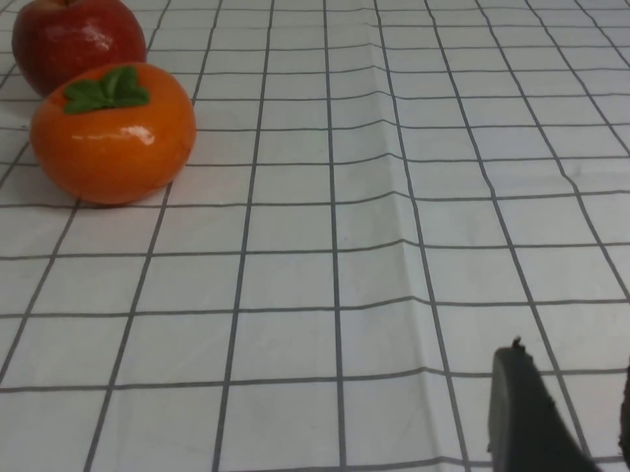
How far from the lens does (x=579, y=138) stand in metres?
0.381

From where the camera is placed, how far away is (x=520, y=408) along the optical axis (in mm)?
89

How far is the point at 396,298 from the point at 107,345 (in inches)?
5.19

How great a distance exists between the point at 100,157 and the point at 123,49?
117mm

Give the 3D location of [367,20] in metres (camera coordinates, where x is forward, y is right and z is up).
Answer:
(0.526, 0.046, 0.189)

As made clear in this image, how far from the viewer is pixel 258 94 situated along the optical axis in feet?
1.422

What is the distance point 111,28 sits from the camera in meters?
0.383

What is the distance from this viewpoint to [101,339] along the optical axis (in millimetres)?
270

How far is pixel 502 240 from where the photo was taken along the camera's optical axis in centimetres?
31.2

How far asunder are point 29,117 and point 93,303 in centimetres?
19.1

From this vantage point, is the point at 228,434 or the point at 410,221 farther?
the point at 410,221

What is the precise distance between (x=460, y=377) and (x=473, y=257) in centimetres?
7.5

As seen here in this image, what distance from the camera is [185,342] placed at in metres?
0.268

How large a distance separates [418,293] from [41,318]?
0.176 meters

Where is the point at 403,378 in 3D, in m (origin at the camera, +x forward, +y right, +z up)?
(0.249, 0.038, -0.060)

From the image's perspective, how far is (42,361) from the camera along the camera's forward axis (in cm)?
26.3

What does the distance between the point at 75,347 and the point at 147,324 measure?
3.1cm

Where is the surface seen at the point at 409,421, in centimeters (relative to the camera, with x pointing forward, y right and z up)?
(23.4, 3.8, -7.4)

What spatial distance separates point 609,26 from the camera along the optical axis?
0.506 metres

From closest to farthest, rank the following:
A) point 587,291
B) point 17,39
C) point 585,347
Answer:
point 585,347
point 587,291
point 17,39

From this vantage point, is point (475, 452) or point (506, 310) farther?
point (506, 310)

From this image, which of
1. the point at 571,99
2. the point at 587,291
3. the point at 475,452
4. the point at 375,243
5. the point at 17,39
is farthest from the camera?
the point at 571,99

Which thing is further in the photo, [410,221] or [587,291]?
[410,221]
